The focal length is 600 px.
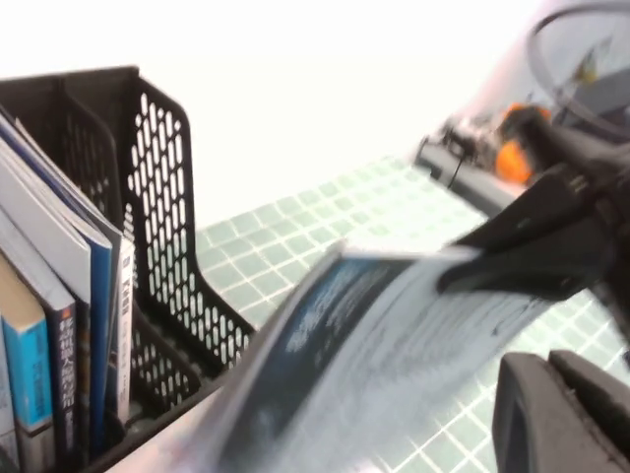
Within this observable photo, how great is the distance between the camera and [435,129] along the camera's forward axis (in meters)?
1.228

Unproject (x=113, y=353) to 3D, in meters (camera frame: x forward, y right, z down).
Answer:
(0.450, -0.152, 0.083)

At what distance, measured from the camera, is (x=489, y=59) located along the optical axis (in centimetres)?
121.2

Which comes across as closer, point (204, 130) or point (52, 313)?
point (52, 313)

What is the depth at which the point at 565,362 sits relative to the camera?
0.350 ft

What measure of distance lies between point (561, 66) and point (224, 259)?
1.103 m

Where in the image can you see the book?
(394,364)

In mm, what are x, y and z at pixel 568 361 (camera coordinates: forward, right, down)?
(107, 45, 21)

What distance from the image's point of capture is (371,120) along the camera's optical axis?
3.319ft

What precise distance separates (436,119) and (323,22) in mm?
498

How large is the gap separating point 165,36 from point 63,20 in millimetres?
110

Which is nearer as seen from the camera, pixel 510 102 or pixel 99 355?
pixel 99 355

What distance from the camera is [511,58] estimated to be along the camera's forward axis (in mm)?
1294

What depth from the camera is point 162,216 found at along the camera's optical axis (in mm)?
640

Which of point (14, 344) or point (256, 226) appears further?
point (256, 226)

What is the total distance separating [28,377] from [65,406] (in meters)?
0.054

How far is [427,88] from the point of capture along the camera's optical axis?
1093 millimetres

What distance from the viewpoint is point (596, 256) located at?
255 millimetres
